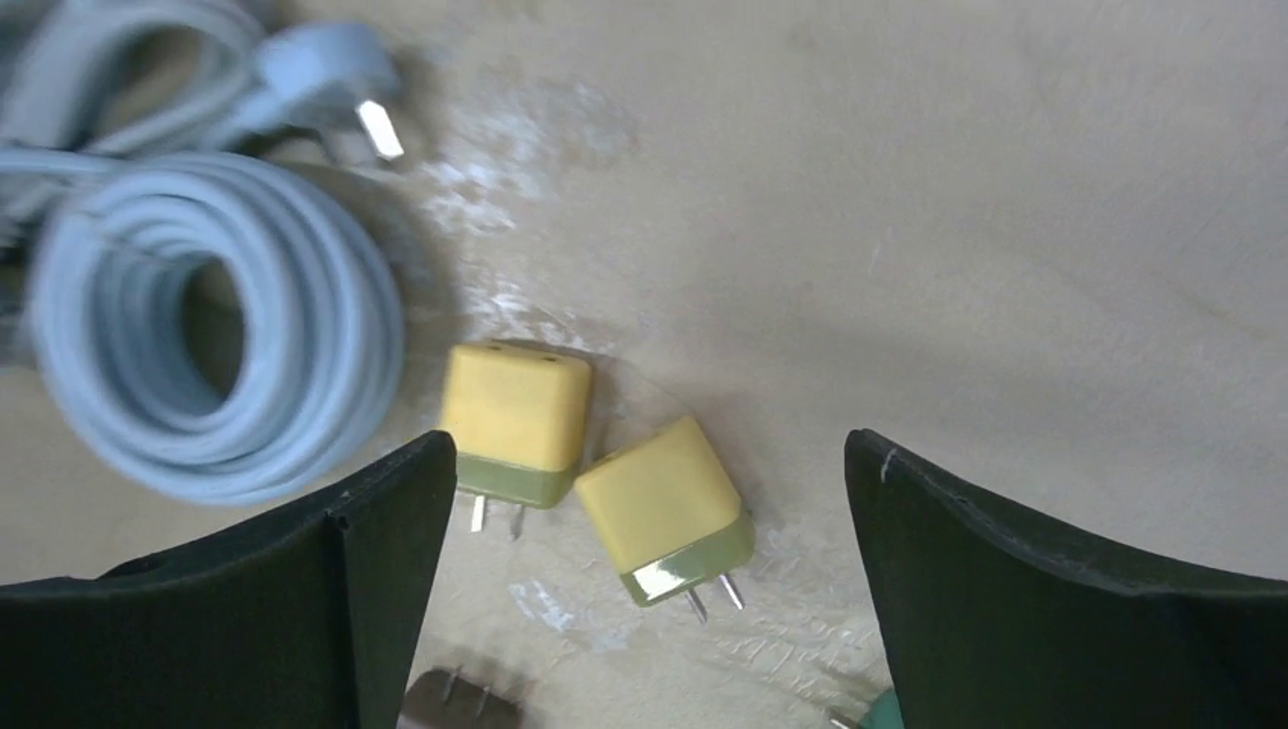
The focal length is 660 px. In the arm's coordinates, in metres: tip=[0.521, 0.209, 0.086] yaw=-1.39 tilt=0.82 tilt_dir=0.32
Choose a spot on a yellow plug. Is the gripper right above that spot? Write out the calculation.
Yellow plug: at (659, 497)
Going straight down, the gripper lands at: (681, 405)
Offset right in the image ≈ -0.003 m
Offset up in the image ≈ -0.024 m
Image right, in the arm's axes = (cos(yaw), sin(yaw)) = (cos(-1.39), sin(-1.39)) = (0.180, -0.984)
Image up, in the arm's axes = (-sin(yaw), cos(yaw)) = (0.984, 0.180)
Move = offset right * image right + offset up * image up = -0.003 * (0.180, -0.984) + (-0.024) * (0.984, 0.180) = (-0.024, -0.001) m
Target = tip + move = (0.521, 0.209) + (-0.024, -0.001) = (0.497, 0.208) m
Distance to move = sqrt((-0.024)^2 + (-0.001)^2) = 0.024 m
Lined up (within 0.02 m)? 0.024 >= 0.02, so no
